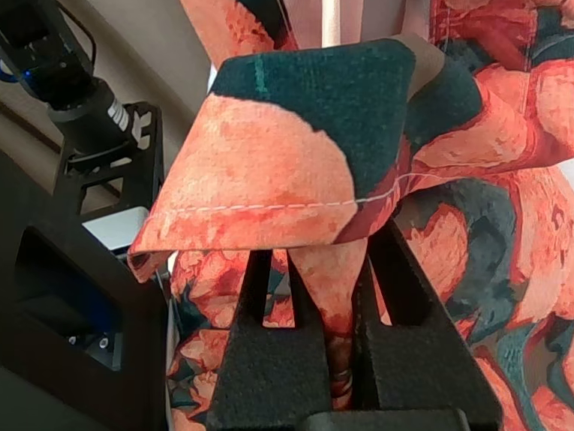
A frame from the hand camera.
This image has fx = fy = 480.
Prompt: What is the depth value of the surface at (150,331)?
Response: 470 mm

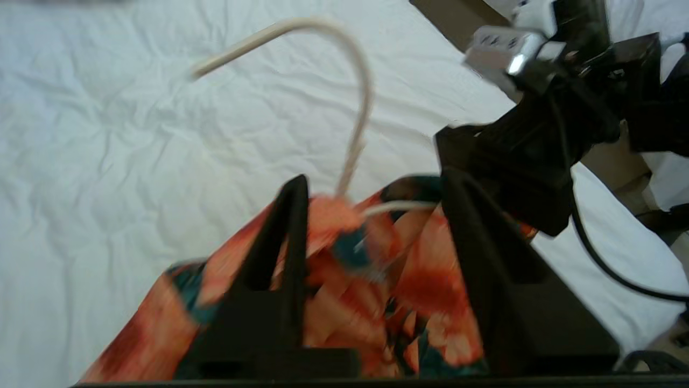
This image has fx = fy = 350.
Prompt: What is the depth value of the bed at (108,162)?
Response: 527 mm

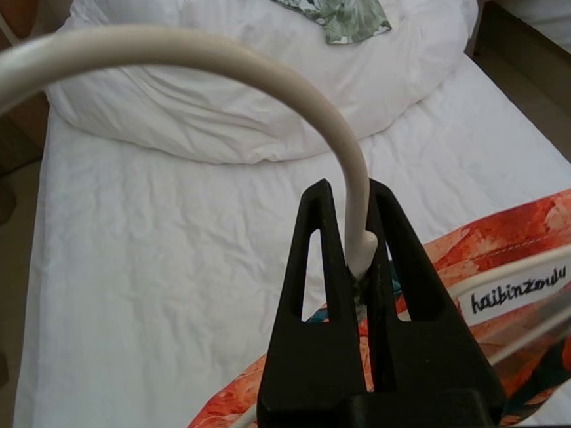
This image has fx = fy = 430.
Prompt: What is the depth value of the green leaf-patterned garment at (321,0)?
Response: 854 mm

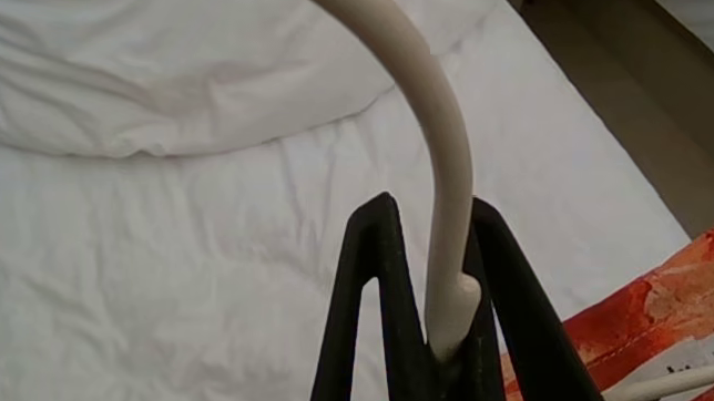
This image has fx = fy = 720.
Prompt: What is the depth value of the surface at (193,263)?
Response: 855 mm

